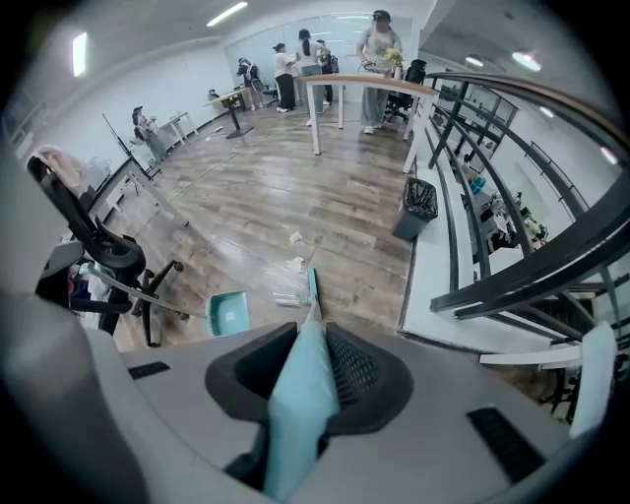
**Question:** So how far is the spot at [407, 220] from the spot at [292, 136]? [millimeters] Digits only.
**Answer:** 1891

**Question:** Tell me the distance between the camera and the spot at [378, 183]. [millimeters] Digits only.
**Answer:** 1153

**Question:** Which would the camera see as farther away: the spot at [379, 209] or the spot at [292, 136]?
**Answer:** spot at [292, 136]

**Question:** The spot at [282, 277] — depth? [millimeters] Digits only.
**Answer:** 838

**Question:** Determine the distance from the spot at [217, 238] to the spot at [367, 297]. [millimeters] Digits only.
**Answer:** 1105

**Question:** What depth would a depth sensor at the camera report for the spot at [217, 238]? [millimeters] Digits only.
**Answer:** 1011

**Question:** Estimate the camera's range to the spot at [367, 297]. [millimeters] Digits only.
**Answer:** 750

